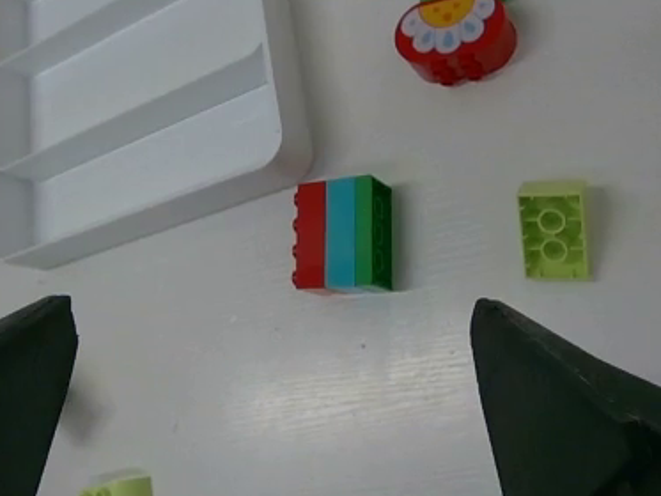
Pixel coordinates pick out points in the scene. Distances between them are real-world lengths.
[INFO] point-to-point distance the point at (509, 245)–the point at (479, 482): 5in
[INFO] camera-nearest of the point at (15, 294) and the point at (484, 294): The point at (484, 294)
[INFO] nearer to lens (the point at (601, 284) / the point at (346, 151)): The point at (601, 284)
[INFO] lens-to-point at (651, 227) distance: 14in
